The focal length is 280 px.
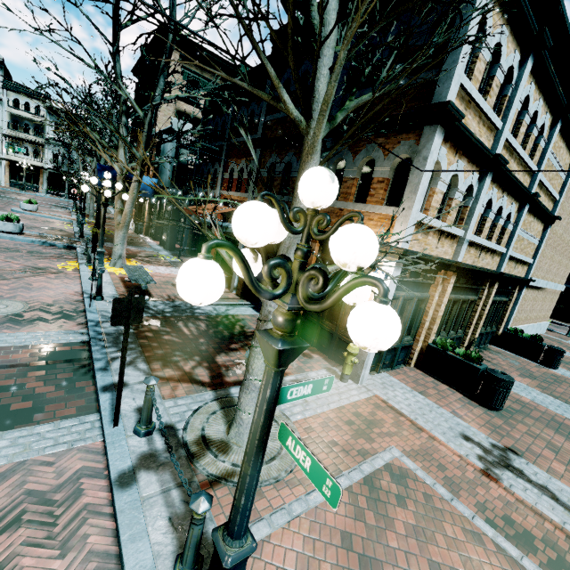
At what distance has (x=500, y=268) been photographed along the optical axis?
1050cm

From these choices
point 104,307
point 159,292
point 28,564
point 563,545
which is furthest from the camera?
point 159,292

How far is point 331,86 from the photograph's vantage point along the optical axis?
2.99m

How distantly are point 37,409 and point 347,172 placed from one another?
801 cm

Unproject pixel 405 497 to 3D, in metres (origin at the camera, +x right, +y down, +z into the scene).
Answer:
(1.73, 3.05, 4.09)

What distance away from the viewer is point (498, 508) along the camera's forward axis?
4.27 metres

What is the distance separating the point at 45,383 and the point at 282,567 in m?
4.62

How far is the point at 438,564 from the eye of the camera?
3.30 m

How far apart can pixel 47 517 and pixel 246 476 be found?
8.45 ft

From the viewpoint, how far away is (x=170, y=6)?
9.49 meters

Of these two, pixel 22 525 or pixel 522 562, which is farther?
pixel 522 562

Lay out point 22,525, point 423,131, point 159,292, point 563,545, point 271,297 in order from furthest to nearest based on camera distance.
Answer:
1. point 159,292
2. point 423,131
3. point 563,545
4. point 22,525
5. point 271,297

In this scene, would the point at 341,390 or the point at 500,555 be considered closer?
the point at 500,555

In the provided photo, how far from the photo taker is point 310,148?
3641mm

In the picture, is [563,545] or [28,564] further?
[563,545]

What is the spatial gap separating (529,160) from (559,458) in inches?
335

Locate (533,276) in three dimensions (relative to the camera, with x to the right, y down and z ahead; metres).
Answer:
(12.31, -0.42, 14.14)

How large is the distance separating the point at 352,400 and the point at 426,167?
5.13 m

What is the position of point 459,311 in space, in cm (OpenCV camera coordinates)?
(638, 96, 1044)

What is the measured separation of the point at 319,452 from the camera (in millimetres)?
4551

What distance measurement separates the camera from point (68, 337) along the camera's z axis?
634cm

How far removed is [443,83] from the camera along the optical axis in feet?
18.5

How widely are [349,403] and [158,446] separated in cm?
380
